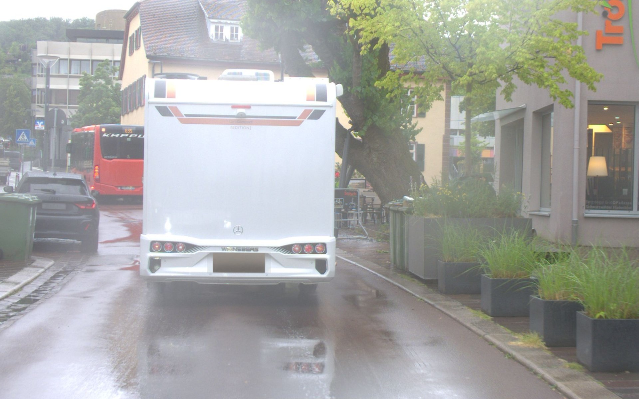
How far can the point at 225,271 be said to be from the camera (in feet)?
41.7

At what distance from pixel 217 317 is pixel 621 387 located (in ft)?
18.0

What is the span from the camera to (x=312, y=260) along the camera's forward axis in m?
12.8

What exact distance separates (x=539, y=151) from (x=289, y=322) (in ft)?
51.7

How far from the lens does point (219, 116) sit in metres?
12.7

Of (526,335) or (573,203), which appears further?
(573,203)

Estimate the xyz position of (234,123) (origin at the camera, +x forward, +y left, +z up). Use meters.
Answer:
(12.75, 0.93, 0.80)

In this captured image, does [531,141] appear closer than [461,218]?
No

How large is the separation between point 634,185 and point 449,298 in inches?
497

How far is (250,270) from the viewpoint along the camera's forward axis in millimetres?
12734

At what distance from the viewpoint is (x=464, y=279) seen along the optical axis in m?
14.2

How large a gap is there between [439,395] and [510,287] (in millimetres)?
4048

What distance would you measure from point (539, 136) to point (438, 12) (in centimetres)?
1175

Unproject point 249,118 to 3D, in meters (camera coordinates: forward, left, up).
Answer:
(12.77, 0.76, 0.86)

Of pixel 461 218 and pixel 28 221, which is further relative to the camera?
pixel 28 221

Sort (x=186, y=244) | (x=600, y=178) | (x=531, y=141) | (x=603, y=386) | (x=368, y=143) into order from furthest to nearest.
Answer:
(x=531, y=141), (x=600, y=178), (x=368, y=143), (x=186, y=244), (x=603, y=386)

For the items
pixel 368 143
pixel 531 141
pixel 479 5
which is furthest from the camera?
pixel 531 141

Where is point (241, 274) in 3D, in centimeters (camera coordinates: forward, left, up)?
(1272, 84, -87)

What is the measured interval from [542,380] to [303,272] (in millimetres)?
4781

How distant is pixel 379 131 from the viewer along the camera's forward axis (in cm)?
2508

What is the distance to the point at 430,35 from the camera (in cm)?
1640

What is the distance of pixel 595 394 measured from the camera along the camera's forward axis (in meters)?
7.99

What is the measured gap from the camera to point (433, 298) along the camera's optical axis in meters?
14.0
